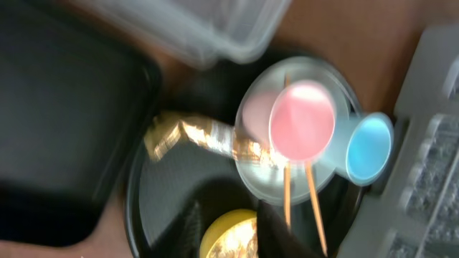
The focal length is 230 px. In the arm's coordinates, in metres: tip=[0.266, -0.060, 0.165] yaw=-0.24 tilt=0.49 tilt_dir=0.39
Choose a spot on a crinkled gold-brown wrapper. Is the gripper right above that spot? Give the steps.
Crinkled gold-brown wrapper: at (177, 127)
Going straight down, the gripper lands at: (171, 141)
Gap right in the image ≈ 0.006 m
Gap up in the image ≈ 0.013 m
Image right, in the arm's axes = (cos(yaw), sin(yaw)) = (cos(-0.24), sin(-0.24)) = (0.971, -0.238)
Image up, in the arm's axes = (-sin(yaw), cos(yaw)) = (0.238, 0.971)
Move = gap right · image right + gap up · image up = 0.006 · (0.971, -0.238) + 0.013 · (0.238, 0.971) = (0.009, 0.011) m
Goal = tip + move = (0.266, -0.060) + (0.009, 0.011) = (0.275, -0.049) m
Distance to move = √(0.009² + 0.011²) = 0.014 m
Lined up (within 0.02 m)? 0.014 < 0.02, so yes
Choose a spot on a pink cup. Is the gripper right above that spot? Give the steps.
Pink cup: at (302, 118)
Going straight down, the gripper lands at: (171, 141)
Gap right in the image ≈ 0.125 m
Gap up in the image ≈ 0.021 m
Image right, in the arm's axes = (cos(yaw), sin(yaw)) = (cos(-0.24), sin(-0.24)) = (0.971, -0.238)
Image up, in the arm's axes = (-sin(yaw), cos(yaw)) = (0.238, 0.971)
Move = gap right · image right + gap up · image up = 0.125 · (0.971, -0.238) + 0.021 · (0.238, 0.971) = (0.126, -0.009) m
Goal = tip + move = (0.266, -0.060) + (0.126, -0.009) = (0.392, -0.069) m
Distance to move = √(0.126² + (-0.009)²) = 0.126 m
Lined up (within 0.02 m)? 0.126 ≥ 0.02, so no
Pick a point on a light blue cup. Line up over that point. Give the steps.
Light blue cup: at (356, 154)
Going straight down, the gripper lands at: (171, 141)
Gap right in the image ≈ 0.221 m
Gap up in the image ≈ -0.029 m
Image right, in the arm's axes = (cos(yaw), sin(yaw)) = (cos(-0.24), sin(-0.24)) = (0.971, -0.238)
Image up, in the arm's axes = (-sin(yaw), cos(yaw)) = (0.238, 0.971)
Move = gap right · image right + gap up · image up = 0.221 · (0.971, -0.238) + (-0.029) · (0.238, 0.971) = (0.208, -0.081) m
Goal = tip + move = (0.266, -0.060) + (0.208, -0.081) = (0.474, -0.141) m
Distance to move = √(0.208² + (-0.081)²) = 0.223 m
Lined up already (within 0.02 m)? 0.223 ≥ 0.02, so no
